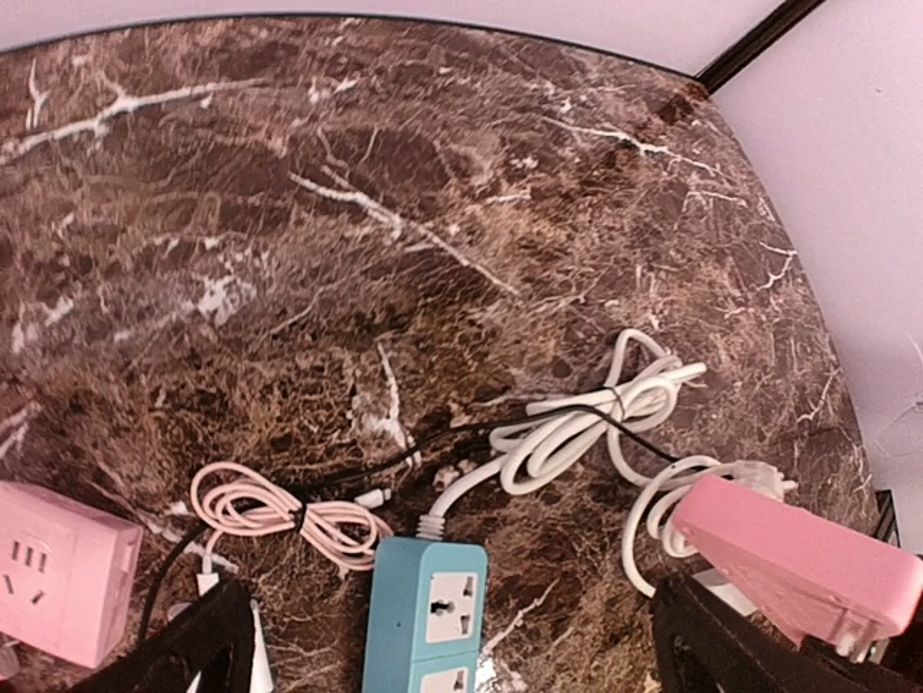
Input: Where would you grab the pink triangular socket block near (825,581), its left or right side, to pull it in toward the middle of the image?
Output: left
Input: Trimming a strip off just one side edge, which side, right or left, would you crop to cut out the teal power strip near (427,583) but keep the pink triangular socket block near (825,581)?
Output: left
